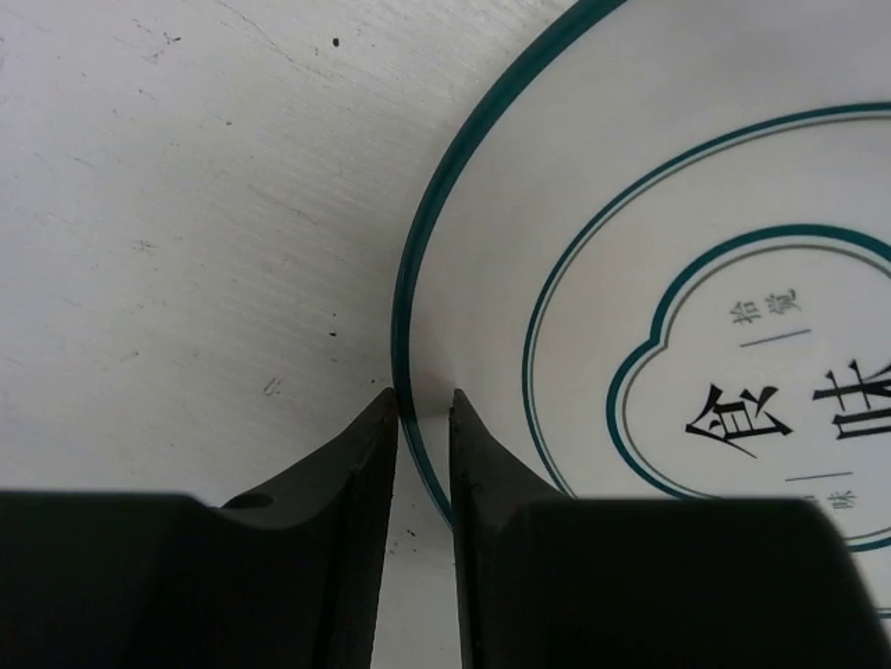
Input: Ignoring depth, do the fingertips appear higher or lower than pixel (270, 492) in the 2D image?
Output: In the 2D image, the fingertips appear higher than pixel (270, 492).
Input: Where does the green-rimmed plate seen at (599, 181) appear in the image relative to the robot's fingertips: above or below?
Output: The green-rimmed plate seen at (599, 181) appears above the robot's fingertips in the image.
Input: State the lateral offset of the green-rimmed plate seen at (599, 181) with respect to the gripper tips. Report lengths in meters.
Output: 0.04 m right to line up with the green-rimmed plate seen at (599, 181).
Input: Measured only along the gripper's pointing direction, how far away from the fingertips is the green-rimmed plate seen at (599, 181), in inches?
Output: 1 in forward.
